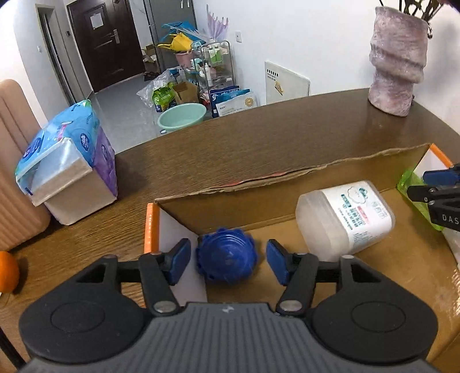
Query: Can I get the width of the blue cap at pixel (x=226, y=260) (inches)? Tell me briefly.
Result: About 2 inches.
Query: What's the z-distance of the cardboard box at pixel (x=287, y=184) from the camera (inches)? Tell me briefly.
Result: Looks like 7 inches.
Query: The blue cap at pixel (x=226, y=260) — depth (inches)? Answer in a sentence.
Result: That's 7 inches.
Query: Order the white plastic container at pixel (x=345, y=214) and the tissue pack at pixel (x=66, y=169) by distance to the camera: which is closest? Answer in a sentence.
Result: The nearer one is the white plastic container.
